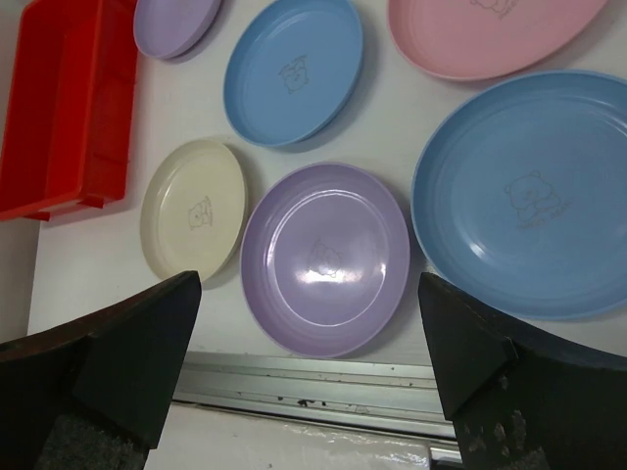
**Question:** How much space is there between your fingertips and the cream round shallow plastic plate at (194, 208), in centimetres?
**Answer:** 42 cm

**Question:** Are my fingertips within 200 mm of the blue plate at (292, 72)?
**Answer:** no

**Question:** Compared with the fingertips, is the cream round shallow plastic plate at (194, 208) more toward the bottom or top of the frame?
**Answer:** top

